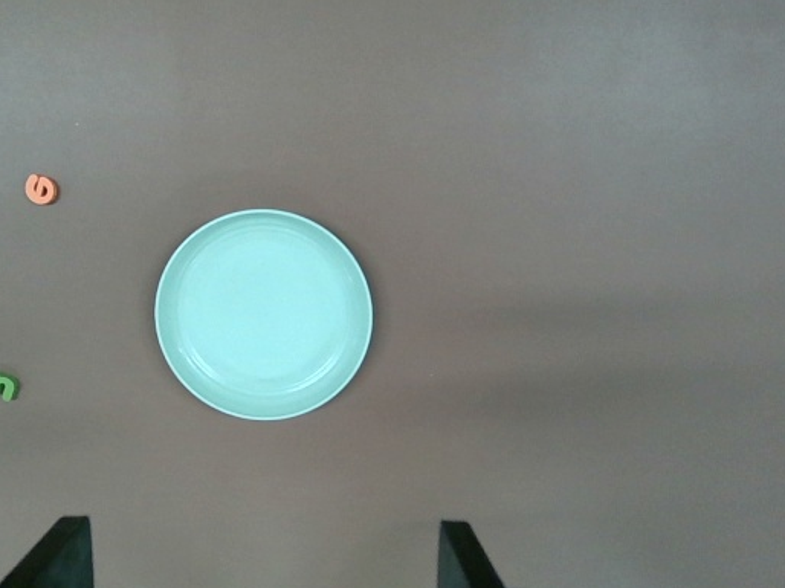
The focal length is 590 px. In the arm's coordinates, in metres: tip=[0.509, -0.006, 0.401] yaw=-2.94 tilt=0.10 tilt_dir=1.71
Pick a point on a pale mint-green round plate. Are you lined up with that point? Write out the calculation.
Pale mint-green round plate: pixel (263, 297)
Going straight down, the gripper lands at: (295, 289)
Error right in the image ≈ -0.031 m
Error up in the image ≈ -0.007 m
Image right, in the arm's axes = (cos(yaw), sin(yaw)) = (cos(-2.94), sin(-2.94)) = (-0.980, -0.200)
Image up, in the arm's axes = (-sin(yaw), cos(yaw)) = (0.200, -0.980)
Move = error right × image right + error up × image up = -0.031 × (-0.980, -0.200) + (-0.007) × (0.200, -0.980) = (0.029, 0.013) m
Goal = tip + move = (0.509, -0.006) + (0.029, 0.013) = (0.538, 0.007) m
Length of the move = √(0.029² + 0.013²) = 0.032 m
Lined up (within 0.02 m)? 0.032 ≥ 0.02, so no
